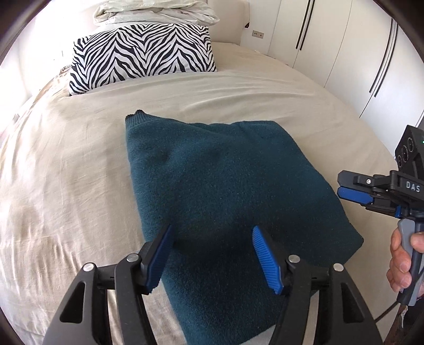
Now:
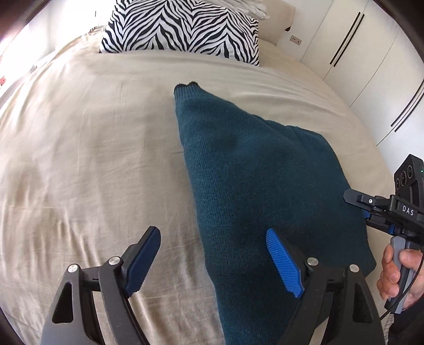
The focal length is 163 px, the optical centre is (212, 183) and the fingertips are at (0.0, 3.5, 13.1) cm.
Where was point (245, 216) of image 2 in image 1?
[171, 216]
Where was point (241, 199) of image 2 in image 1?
[166, 203]
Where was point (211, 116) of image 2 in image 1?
[149, 138]
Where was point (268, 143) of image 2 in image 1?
[199, 147]
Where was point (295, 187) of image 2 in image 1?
[226, 181]
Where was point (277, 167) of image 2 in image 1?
[207, 167]
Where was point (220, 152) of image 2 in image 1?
[152, 168]
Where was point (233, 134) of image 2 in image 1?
[167, 148]
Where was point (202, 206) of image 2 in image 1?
[140, 214]
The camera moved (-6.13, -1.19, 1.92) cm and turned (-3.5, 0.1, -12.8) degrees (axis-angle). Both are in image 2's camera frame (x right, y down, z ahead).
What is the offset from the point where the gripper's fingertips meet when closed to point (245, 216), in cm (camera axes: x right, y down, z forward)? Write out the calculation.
In image 1: (171, 216)
Lens distortion: small
With the camera's turn undone = (171, 216) rotated by (3.5, -0.1, 12.8) degrees = (166, 196)
Disparity in x = 166 - 245 = -79 px
Pixels from centre = 166 - 212 = -46 px
Depth = (focal length * move right - pixels from centre * move ahead) / disparity = (163 * (-6.13) - (-46) * 1.92) / (-79) = (-999.19 - (-88.32)) / (-79) = -910.87 / (-79) = 11.5 cm
Right of the camera = (x - centre x) * depth / focal length = (245 - 212) * 11.5 / 163 = 2.3 cm
Down from the camera = (y - centre y) * depth / focal length = (216 - 183) * 11.5 / 163 = 2.3 cm
Offset = (right, down, depth) - fingertips = (2.3, 2.3, 11.5) - (0.0, 3.5, 13.1) = (2.3, -1.2, -1.6) cm
Between the fingers? maybe
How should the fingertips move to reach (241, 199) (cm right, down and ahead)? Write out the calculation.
In image 1: (166, 203)
Lens distortion: small
With the camera's turn undone = (166, 203) rotated by (3.5, -0.1, 12.8) degrees = (164, 182)
Disparity in x = 164 - 241 = -77 px
Pixels from centre = 164 - 212 = -48 px
Depth = (focal length * move right - pixels from centre * move ahead) / disparity = (163 * (-6.13) - (-48) * 1.92) / (-77) = (-999.19 - (-92.16)) / (-77) = -907.03 / (-77) = 11.8 cm
Right of the camera = (x - centre x) * depth / focal length = (241 - 212) * 11.8 / 163 = 2.1 cm
Down from the camera = (y - centre y) * depth / focal length = (199 - 183) * 11.8 / 163 = 1.2 cm
Offset = (right, down, depth) - fingertips = (2.1, 1.2, 11.8) - (0.0, 3.5, 13.1) = (2.1, -2.3, -1.3) cm
Between the fingers? no
